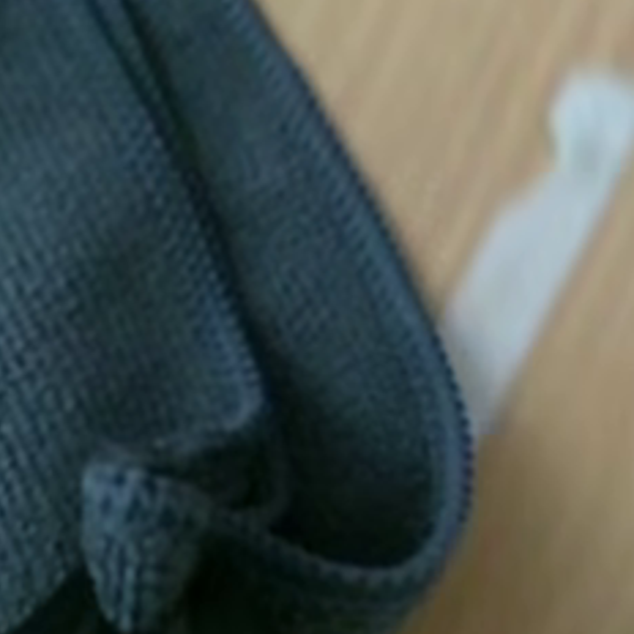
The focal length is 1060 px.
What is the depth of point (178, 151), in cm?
14.6
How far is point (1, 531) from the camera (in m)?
0.137
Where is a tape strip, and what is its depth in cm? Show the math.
Location: (602, 113)
Opposite edges: (461, 385), (620, 76)
Apparent size = sqrt((620 - 461)^2 + (385 - 76)^2) = 348 px
Actual size ≈ 4.6 cm
Depth = focal length * actual size / apparent size = 1060 * 4.6 / 348 = 14.0 cm
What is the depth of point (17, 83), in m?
0.153
